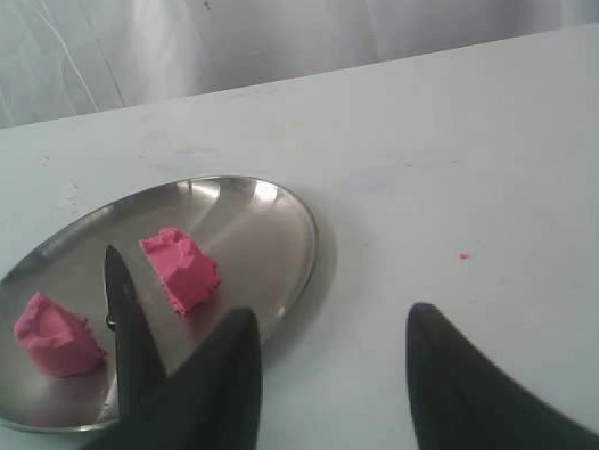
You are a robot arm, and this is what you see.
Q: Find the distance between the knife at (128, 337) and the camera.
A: 0.376 meters
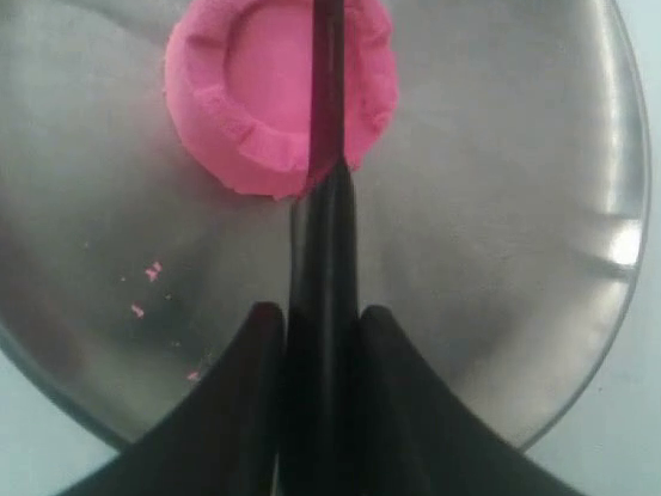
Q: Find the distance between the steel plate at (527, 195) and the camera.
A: 0.222 meters
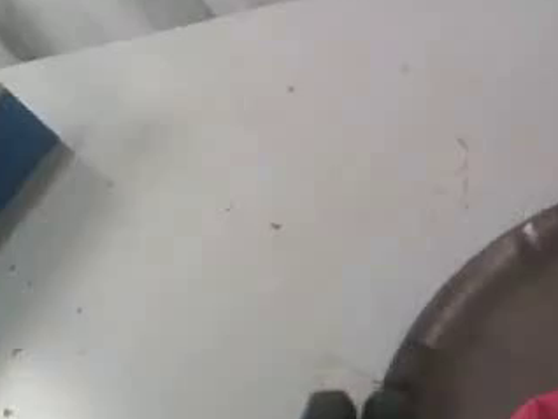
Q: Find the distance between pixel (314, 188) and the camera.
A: 0.598 meters
